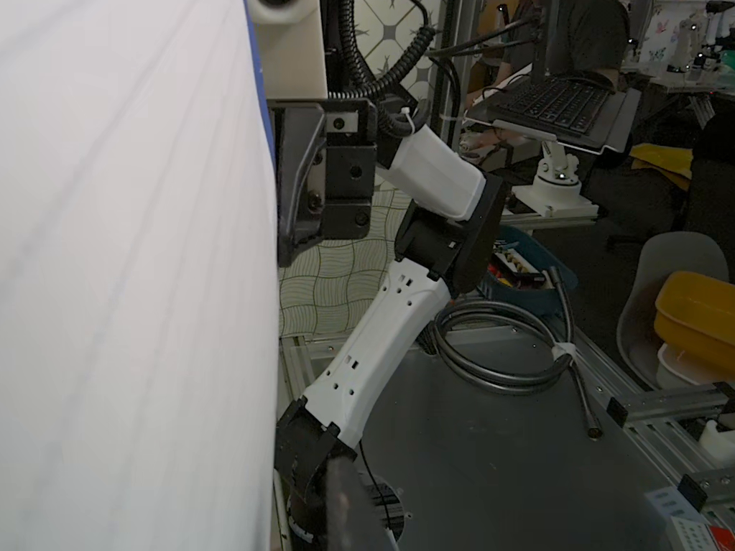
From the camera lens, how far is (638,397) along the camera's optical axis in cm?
82.1

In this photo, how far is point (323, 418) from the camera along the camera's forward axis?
0.52 meters

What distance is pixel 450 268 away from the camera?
0.55m

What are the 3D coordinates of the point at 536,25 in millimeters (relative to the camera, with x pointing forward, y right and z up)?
(498, 164, 237)

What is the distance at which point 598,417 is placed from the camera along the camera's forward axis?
31.64 inches

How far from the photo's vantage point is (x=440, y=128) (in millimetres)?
732

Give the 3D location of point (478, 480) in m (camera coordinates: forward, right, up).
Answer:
(0.684, 0.131, -0.239)

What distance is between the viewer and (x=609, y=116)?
75.9cm

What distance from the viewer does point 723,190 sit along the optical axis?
195.6cm

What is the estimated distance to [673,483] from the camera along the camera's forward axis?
72.6 cm

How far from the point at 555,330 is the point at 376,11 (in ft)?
2.00

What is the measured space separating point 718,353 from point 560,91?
67.0 cm

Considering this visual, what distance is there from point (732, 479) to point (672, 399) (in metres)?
0.13

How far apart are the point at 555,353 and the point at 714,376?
1.617ft

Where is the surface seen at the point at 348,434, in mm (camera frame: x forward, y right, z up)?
(519, -26, -149)

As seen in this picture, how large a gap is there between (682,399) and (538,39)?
1.908ft

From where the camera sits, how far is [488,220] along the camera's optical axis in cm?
53.8
